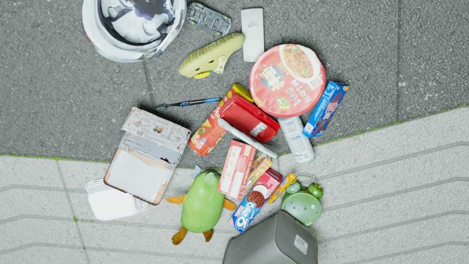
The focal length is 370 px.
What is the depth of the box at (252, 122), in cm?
95.5
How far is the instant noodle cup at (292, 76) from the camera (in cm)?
96.3
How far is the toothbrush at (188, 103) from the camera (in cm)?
103.1
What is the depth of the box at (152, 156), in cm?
103.8
